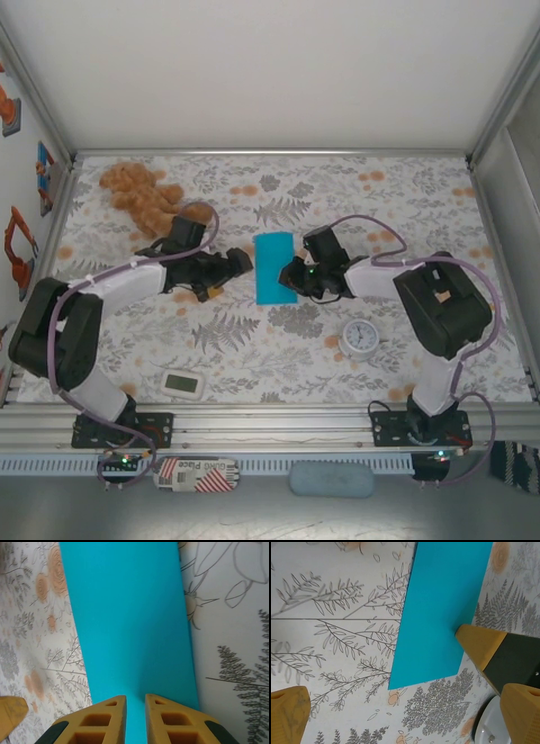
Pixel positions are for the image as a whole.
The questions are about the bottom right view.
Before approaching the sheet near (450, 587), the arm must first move four centimetres right and two centimetres up.
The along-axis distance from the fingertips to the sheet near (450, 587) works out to eleven centimetres.
